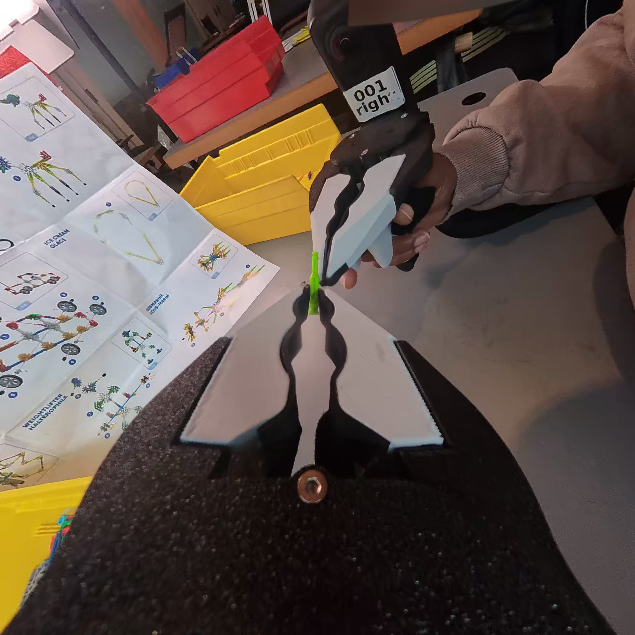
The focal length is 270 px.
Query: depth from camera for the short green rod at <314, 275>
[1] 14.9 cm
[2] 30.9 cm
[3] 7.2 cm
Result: [1] 14.9 cm
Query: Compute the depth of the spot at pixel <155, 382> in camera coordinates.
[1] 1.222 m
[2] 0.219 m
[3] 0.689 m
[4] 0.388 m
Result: [4] 0.388 m
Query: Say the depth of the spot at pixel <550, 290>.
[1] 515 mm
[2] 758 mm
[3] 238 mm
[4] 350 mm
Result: [3] 238 mm
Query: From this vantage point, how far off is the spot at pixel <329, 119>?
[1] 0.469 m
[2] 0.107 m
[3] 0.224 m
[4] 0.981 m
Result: [1] 0.469 m
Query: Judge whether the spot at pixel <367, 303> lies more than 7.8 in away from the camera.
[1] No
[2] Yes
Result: [2] Yes
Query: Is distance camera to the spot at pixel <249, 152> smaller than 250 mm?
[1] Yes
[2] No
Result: [2] No
